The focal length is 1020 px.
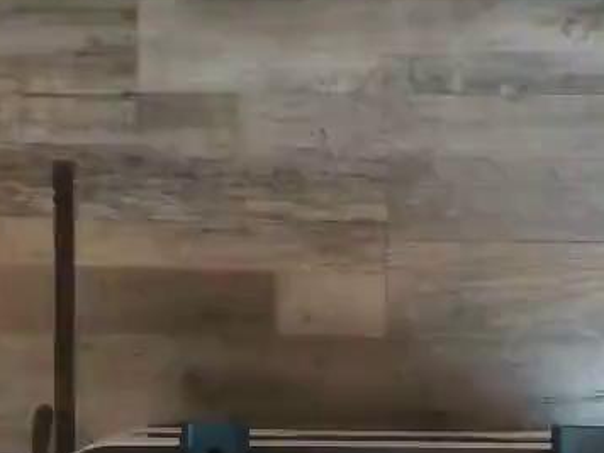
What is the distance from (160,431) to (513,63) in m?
0.510

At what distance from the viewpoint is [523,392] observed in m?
0.974

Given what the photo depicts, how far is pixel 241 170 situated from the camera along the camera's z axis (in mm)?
1002

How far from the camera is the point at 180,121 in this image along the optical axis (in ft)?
3.309

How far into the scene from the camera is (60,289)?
1.001m

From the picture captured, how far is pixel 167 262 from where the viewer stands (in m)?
0.999

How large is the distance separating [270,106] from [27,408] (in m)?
0.377

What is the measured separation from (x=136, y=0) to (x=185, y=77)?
8.9cm

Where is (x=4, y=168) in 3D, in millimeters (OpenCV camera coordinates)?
(-290, -55, 1012)

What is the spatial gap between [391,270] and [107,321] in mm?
280

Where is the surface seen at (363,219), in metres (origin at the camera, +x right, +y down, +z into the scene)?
(0.060, -0.007, 0.993)

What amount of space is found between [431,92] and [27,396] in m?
0.491

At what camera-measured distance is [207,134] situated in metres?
1.007

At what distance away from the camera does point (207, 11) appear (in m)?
1.018

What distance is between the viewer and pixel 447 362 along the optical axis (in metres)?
0.979

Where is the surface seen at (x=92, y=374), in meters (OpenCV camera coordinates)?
(-0.204, 0.144, 0.994)

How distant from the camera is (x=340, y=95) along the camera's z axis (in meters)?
1.004

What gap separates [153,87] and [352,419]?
14.83 inches
